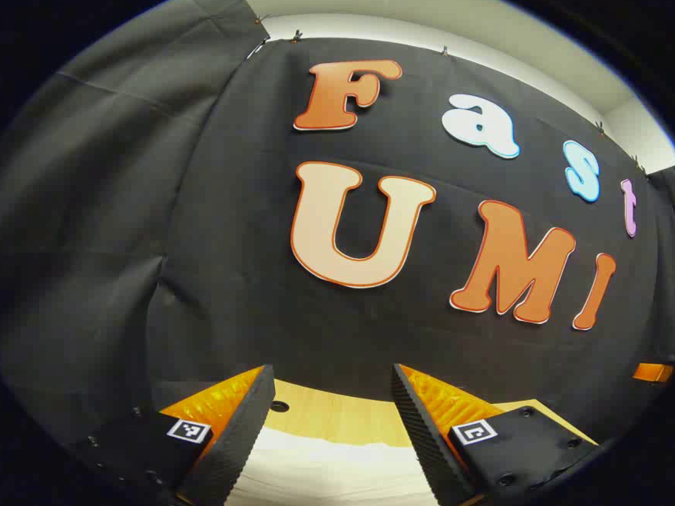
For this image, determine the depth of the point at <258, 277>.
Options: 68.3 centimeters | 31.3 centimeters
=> 68.3 centimeters
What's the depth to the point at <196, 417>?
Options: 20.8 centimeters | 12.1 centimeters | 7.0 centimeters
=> 7.0 centimeters
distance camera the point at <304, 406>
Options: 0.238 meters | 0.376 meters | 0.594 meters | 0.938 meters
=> 0.594 meters
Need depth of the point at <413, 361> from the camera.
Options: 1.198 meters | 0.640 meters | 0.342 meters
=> 0.640 meters
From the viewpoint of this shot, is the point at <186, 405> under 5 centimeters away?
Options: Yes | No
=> No
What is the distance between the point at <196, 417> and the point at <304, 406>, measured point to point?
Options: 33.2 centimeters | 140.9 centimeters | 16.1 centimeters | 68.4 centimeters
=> 68.4 centimeters
